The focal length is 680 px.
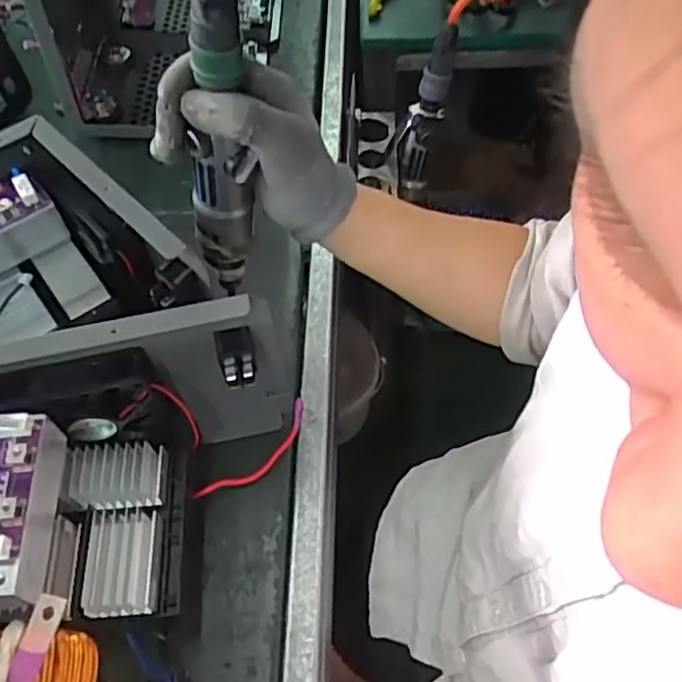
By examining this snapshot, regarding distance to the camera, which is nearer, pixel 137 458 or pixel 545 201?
pixel 137 458

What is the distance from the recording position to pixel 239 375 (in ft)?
1.368

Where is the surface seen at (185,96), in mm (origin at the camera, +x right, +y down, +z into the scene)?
(-81, -128, 356)

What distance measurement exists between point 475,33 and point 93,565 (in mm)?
689

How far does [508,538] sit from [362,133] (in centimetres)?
49.0

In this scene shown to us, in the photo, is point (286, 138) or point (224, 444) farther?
point (224, 444)

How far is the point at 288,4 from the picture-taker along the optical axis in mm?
840

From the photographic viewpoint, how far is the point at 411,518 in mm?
627

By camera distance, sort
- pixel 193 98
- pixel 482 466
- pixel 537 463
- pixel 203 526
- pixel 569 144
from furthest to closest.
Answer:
pixel 569 144 → pixel 482 466 → pixel 203 526 → pixel 537 463 → pixel 193 98

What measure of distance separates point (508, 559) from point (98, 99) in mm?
554

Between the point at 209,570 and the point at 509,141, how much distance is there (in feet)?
3.672

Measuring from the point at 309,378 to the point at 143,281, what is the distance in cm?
14.7

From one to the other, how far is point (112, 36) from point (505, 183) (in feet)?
2.791

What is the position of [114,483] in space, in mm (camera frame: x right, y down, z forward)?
(-141, 89, 426)

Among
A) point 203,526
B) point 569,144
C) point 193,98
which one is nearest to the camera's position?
point 193,98

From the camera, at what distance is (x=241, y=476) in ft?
1.587

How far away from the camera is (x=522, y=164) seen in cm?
136.2

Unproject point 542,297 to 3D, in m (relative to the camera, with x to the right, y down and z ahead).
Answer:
(0.140, -0.031, 0.474)

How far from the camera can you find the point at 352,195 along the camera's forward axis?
0.433m

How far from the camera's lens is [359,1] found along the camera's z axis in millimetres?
898

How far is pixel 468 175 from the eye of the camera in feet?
4.349

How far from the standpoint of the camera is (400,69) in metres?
0.837

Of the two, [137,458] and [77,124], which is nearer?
[137,458]
